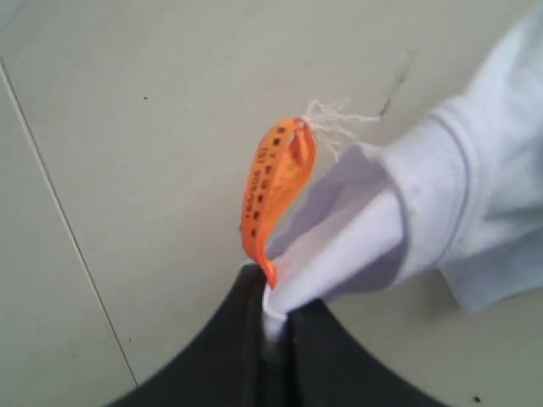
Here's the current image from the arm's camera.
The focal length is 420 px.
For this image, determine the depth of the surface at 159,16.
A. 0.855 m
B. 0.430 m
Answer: B
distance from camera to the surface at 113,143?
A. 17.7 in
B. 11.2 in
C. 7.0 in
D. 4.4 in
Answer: A
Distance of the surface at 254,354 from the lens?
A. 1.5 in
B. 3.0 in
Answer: B
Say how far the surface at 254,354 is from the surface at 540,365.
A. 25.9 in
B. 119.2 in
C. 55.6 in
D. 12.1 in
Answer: D
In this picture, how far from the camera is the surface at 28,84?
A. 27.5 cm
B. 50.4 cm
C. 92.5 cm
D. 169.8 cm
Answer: B
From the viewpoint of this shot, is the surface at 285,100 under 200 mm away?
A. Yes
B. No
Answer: B
